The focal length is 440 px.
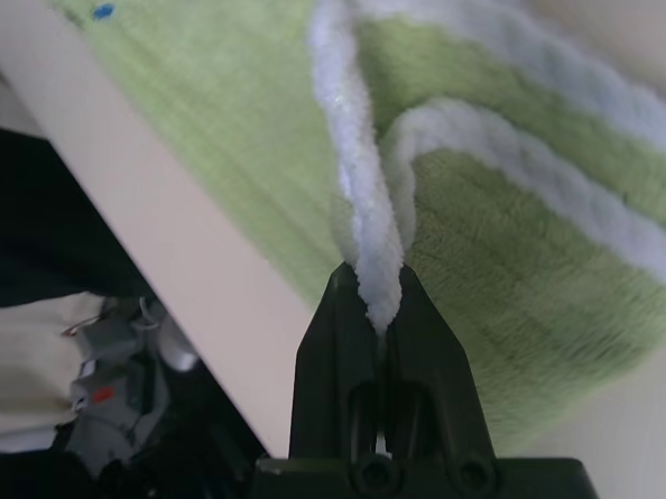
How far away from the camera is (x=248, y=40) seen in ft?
0.645

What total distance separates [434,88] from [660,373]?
0.367 ft

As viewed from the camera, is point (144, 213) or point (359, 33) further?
point (144, 213)

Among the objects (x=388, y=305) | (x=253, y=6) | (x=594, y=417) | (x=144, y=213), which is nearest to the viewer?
(x=388, y=305)

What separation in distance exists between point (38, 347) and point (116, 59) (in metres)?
2.696

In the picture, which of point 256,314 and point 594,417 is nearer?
point 594,417

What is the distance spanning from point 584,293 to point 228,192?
0.158 meters

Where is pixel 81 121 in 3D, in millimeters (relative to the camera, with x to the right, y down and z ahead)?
(-169, -86, 292)

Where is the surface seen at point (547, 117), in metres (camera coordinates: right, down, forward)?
(0.064, -0.039, 0.130)

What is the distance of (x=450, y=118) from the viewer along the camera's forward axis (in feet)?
0.472

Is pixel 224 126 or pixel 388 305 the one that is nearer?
pixel 388 305

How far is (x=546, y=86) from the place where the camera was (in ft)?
0.424

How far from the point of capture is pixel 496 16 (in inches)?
5.26

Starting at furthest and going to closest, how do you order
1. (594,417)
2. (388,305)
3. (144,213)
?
1. (144,213)
2. (594,417)
3. (388,305)

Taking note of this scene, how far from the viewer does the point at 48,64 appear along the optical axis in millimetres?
308

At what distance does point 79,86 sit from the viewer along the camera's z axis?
0.943 feet

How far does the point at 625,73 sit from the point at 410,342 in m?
0.098

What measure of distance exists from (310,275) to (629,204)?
120 millimetres

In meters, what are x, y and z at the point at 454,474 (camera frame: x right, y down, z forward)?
(0.017, 0.031, 0.062)

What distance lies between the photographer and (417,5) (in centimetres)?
14.7

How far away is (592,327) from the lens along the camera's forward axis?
0.133 meters

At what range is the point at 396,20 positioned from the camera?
152mm
